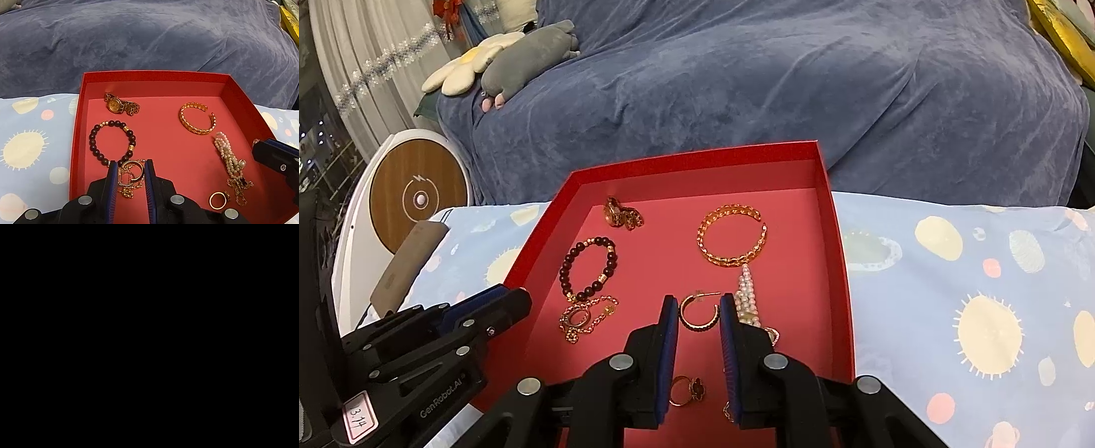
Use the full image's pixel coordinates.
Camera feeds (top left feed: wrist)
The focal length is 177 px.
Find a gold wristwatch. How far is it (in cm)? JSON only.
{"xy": [120, 105], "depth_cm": 24.2}
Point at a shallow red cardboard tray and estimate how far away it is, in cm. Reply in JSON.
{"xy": [240, 102], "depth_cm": 24.1}
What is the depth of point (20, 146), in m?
0.197
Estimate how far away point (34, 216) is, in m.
0.062
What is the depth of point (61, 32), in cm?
55.8
